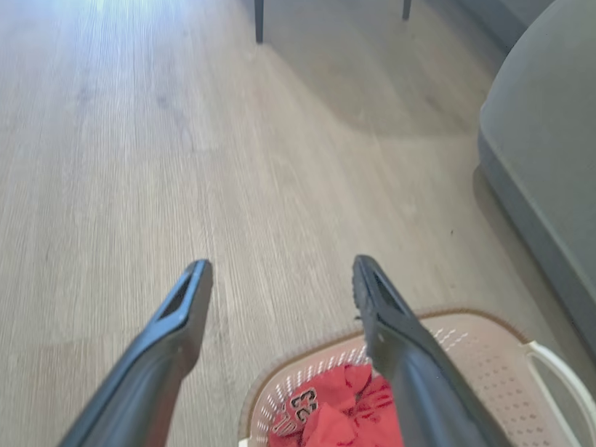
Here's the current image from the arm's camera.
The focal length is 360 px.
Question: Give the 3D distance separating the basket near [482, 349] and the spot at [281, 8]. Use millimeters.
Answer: 945 millimeters

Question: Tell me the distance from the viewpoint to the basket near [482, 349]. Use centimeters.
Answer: 39.4 centimeters

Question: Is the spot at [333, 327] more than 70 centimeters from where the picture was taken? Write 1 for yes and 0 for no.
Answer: 0

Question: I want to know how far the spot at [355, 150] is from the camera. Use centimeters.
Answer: 68.6 centimeters

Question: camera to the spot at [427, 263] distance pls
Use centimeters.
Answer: 56.4 centimeters

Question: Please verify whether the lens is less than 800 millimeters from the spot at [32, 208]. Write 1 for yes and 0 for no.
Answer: 1

